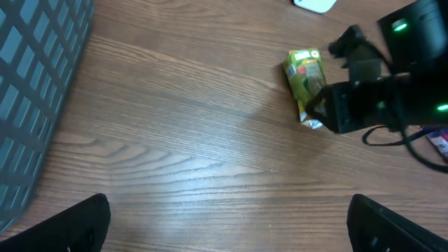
The forward offset of the green tea packet at (307, 75) from the gripper's fingertips along the gripper's axis is 31.1cm.
For alignment with the green tea packet at (307, 75), the direction of travel is right.
